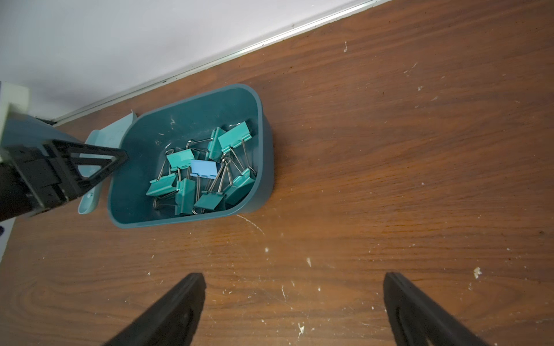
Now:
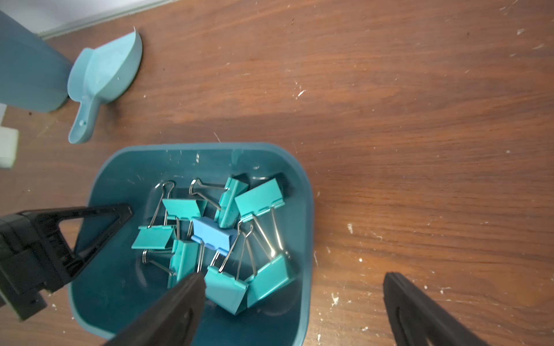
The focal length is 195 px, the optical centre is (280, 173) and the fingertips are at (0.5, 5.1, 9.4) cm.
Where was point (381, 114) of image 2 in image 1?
[325, 163]
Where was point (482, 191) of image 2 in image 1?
[407, 219]
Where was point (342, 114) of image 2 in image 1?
[296, 165]
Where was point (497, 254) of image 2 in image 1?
[425, 271]
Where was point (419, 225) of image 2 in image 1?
[362, 253]
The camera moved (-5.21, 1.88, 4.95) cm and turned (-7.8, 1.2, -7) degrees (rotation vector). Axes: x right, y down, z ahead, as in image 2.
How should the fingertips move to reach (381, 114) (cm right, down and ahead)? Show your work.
Match in image 1: (325, 163)
Lens distortion: small
Without the rotation = (325, 163) rotated by (7.8, -1.2, 7) degrees = (324, 142)
Shift in x = 324 - 381 = -57 px
Pixels from centre = 324 - 280 = 44 px
Depth = (focal length × move right - pixels from centre × move ahead) / shift = (195 × (-5.21) - 44 × 4.95) / (-57) = (-1015.95 - 217.8) / (-57) = -1233.75 / (-57) = 21.6 cm
Right of the camera ≈ 11.2 cm
Down from the camera ≈ -6.0 cm
Offset = (right, down, depth) - fingertips = (11.2, -6.0, 21.6) - (0.5, 5.1, 9.4) = (10.7, -11.1, 12.2) cm
Would the fingertips close on that exact spot? no
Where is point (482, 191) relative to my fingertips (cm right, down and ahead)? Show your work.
Match in image 1: (407, 219)
Lens distortion: small
Without the rotation = (407, 219) rotated by (7.8, -1.2, 7) degrees = (393, 205)
Shift in x = 393 - 482 = -89 px
Pixels from centre = 393 - 280 = 113 px
Depth = (focal length × move right - pixels from centre × move ahead) / shift = (195 × (-5.21) - 113 × 4.95) / (-89) = (-1015.95 - 559.35) / (-89) = -1575.3 / (-89) = 17.7 cm
Right of the camera ≈ 18.4 cm
Down from the camera ≈ 1.5 cm
Offset = (right, down, depth) - fingertips = (18.4, 1.5, 17.7) - (0.5, 5.1, 9.4) = (17.9, -3.6, 8.3) cm
Would the fingertips close on that exact spot? no
